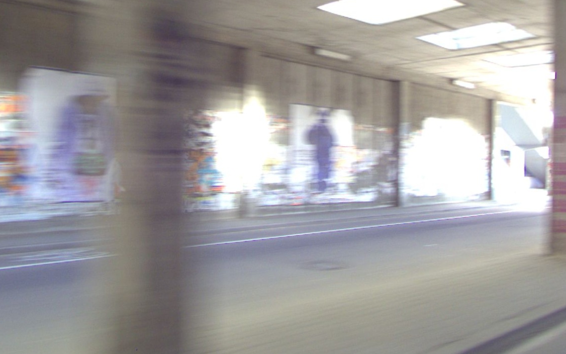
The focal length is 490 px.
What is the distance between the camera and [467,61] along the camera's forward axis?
55.6 ft

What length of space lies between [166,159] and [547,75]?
23.2 feet

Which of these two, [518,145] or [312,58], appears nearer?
[312,58]

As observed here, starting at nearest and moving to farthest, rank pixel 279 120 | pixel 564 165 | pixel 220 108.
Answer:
1. pixel 564 165
2. pixel 220 108
3. pixel 279 120

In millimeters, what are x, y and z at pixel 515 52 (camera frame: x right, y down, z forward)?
(7071, -3660, 15222)

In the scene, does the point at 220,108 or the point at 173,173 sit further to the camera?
the point at 220,108

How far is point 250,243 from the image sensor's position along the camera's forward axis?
9581 mm

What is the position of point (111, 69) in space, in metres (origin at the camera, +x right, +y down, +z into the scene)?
(-0.96, -0.58, 2.72)

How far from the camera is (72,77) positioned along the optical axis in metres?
10.5

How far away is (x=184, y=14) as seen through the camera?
2890mm

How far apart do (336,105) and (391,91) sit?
312 cm

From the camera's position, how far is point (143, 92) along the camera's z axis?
272 centimetres

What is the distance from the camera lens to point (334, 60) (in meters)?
15.8

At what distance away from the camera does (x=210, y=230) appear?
1149 centimetres

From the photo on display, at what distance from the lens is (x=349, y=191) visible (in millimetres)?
16850

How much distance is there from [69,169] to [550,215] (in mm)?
9203

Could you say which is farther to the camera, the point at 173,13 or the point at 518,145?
the point at 518,145

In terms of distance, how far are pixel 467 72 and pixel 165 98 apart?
18.6 m

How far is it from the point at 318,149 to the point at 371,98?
3188mm

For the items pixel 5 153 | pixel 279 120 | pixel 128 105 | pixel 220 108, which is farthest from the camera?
pixel 279 120

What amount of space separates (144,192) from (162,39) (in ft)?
2.84

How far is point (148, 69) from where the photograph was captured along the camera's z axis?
269 centimetres

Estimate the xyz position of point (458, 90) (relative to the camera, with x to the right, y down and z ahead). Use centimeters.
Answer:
(736, -351, 2098)
